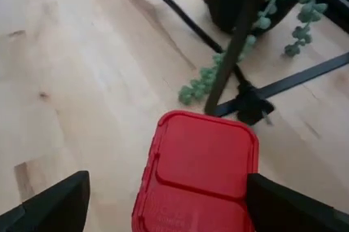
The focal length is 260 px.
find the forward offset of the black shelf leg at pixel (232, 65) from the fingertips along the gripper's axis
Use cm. Approx. 8.2cm.
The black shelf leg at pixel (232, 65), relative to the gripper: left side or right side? Right.
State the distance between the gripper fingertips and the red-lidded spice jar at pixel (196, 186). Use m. Approx. 0.012m.
